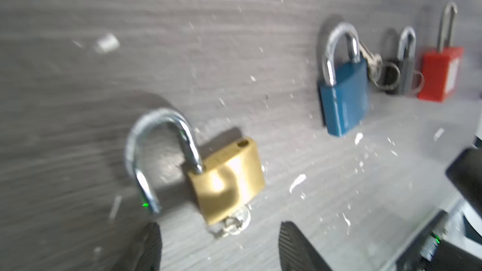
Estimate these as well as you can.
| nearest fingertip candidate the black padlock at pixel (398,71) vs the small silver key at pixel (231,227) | the small silver key |
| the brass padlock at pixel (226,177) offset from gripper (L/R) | 0.5 centimeters to the right |
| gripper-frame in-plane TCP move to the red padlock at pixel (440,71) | 21.9 centimeters to the right and 2.2 centimeters up |
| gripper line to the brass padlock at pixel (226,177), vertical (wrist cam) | 1.7 centimeters up |
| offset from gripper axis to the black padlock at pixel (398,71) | 14.7 centimeters to the right and 3.3 centimeters up |
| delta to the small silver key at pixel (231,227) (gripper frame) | 0.8 centimeters to the right, 2.1 centimeters down and 2.1 centimeters forward |
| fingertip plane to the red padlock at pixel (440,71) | 14.5 centimeters |
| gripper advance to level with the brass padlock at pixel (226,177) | 1.6 centimeters |
